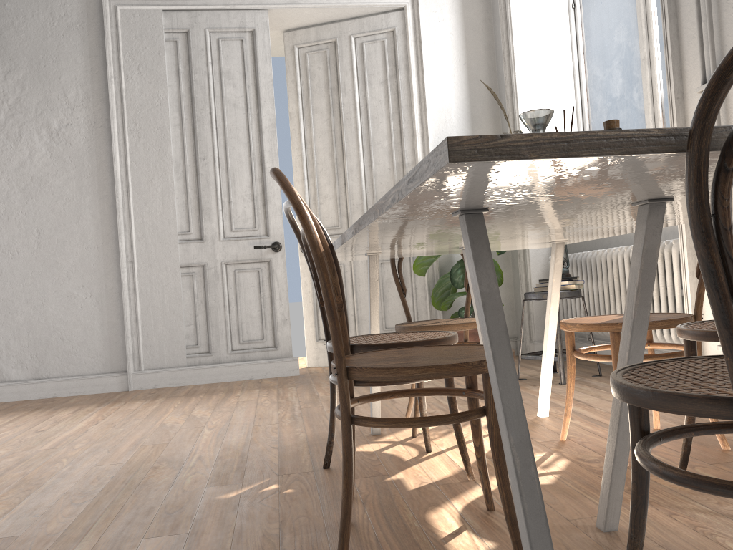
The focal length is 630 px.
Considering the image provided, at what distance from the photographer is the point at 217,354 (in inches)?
188

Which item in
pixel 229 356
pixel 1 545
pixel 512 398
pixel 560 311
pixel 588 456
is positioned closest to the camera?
pixel 512 398

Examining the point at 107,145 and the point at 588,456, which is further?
the point at 107,145

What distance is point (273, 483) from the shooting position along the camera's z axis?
6.85 ft

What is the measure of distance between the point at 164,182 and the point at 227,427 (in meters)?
2.37

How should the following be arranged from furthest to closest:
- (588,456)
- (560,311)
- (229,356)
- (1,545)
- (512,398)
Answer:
(229,356), (560,311), (588,456), (1,545), (512,398)

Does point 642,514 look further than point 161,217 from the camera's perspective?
No

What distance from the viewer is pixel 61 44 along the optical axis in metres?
4.65

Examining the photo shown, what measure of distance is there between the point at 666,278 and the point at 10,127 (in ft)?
14.6

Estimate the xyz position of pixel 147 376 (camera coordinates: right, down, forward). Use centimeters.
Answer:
(-161, 70, 466)

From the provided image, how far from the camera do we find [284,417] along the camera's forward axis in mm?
3211

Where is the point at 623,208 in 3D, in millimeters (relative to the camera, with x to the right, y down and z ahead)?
(550, -155, 1357)

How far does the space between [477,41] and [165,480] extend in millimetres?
4202

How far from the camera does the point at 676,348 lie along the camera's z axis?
7.45ft

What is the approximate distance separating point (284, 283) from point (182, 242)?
821 millimetres

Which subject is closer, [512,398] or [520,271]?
[512,398]

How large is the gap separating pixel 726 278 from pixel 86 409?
3.92m

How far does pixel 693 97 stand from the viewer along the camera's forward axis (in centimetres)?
281

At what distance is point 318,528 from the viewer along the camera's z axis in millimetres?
1667

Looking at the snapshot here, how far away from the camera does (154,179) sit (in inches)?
186

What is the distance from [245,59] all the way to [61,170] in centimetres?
158

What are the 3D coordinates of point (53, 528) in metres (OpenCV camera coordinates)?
(-0.89, 0.71, 1.81)

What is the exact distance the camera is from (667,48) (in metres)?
2.95
